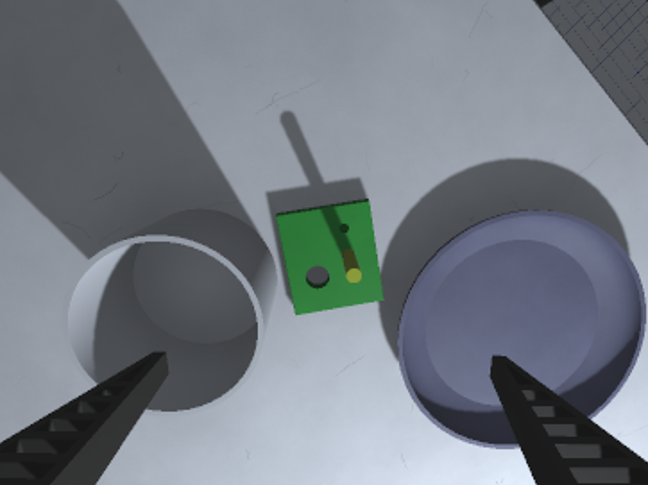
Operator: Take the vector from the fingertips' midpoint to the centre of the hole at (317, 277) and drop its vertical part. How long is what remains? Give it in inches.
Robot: approximately 0.4 in
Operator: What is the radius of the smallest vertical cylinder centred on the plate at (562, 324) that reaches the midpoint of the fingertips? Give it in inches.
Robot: approximately 5.5 in
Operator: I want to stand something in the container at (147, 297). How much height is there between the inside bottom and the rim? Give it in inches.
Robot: approximately 3.1 in
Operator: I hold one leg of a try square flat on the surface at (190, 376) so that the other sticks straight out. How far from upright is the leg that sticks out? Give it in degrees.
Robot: approximately 90°
